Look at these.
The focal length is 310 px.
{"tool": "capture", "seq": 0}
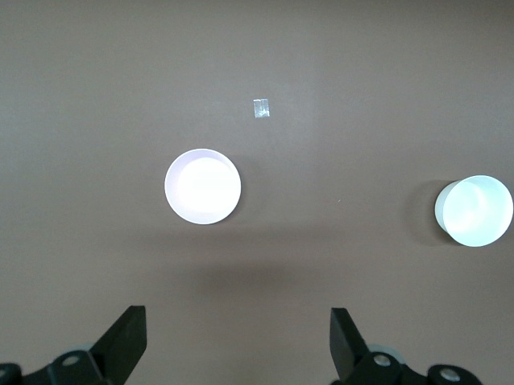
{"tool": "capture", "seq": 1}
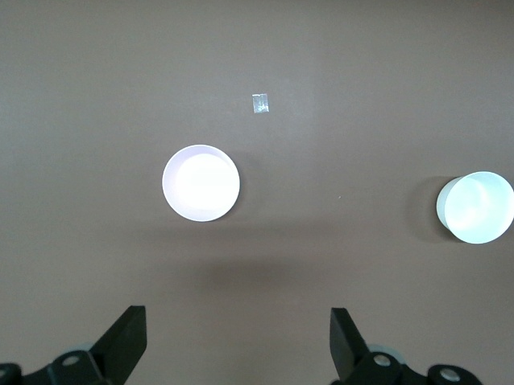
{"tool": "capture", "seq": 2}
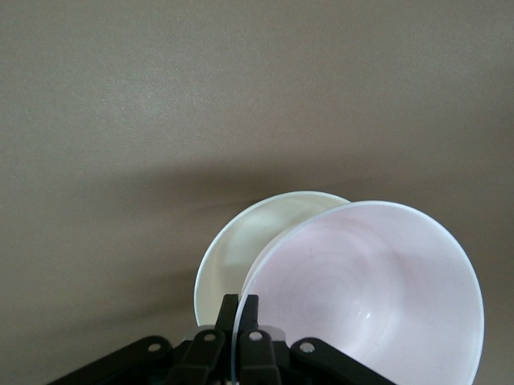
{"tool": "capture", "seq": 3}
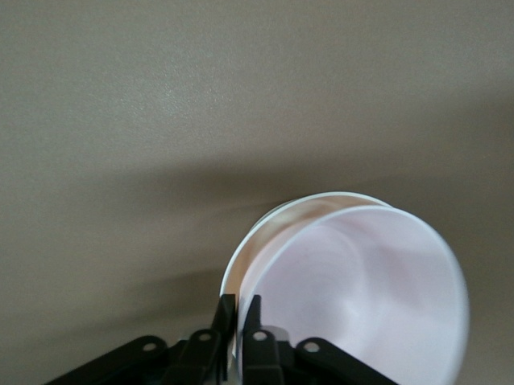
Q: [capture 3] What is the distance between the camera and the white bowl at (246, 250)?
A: around 7.3 inches
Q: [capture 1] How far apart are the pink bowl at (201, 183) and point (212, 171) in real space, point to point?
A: around 1.1 inches
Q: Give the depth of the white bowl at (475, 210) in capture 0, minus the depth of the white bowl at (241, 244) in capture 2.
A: 13.4 inches
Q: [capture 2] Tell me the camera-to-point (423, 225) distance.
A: around 5.7 inches
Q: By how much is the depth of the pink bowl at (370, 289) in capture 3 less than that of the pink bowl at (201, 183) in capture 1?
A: 13.4 inches
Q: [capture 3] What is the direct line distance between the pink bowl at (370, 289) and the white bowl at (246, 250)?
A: around 3.0 inches
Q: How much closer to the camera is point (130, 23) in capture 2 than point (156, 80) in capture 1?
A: 12.9 inches
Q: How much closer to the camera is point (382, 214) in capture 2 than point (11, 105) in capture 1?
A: 14.1 inches
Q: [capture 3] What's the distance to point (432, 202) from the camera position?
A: around 8.4 inches
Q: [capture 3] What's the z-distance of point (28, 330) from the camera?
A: around 7.6 inches
